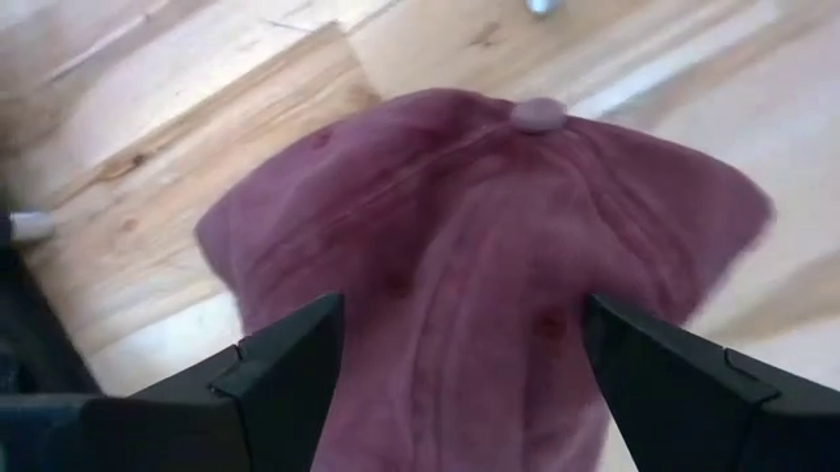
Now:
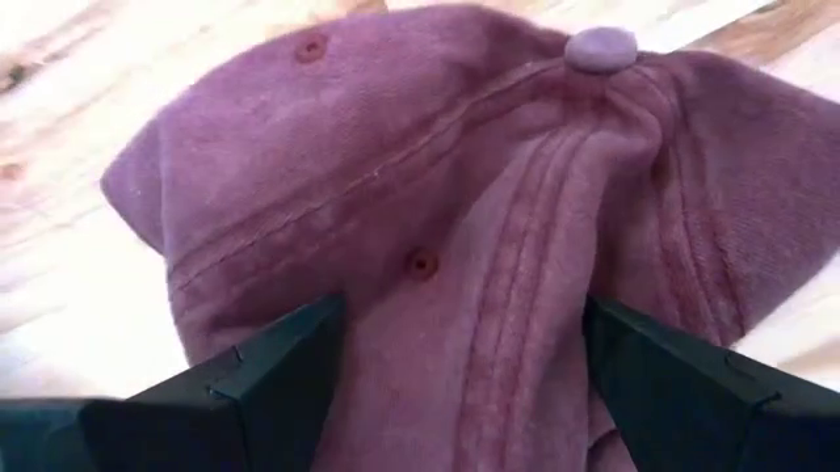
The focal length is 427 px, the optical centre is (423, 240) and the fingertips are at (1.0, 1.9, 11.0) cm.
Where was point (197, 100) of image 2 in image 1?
[254, 181]
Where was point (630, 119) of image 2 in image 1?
[556, 169]
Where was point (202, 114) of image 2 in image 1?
[256, 190]
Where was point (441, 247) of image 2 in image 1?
[412, 271]
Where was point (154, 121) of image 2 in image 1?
[227, 196]
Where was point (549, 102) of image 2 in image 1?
[497, 156]
